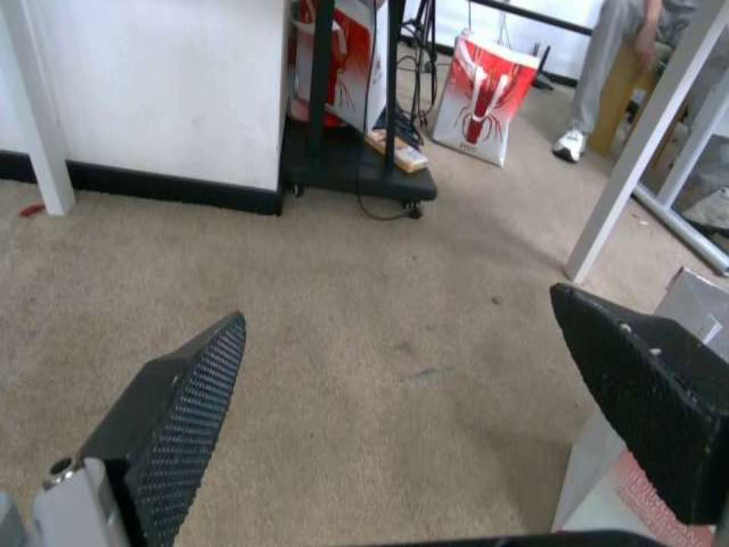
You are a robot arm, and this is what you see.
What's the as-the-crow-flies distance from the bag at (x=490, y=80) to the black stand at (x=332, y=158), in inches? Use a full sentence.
The 3D distance between the bag at (x=490, y=80) and the black stand at (x=332, y=158) comes to 27.1in.
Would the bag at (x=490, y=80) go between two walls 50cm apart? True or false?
True
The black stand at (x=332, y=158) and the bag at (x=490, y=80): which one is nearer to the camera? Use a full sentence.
Looking at the black stand at (x=332, y=158) and the bag at (x=490, y=80), what sits nearer the lens is the black stand.
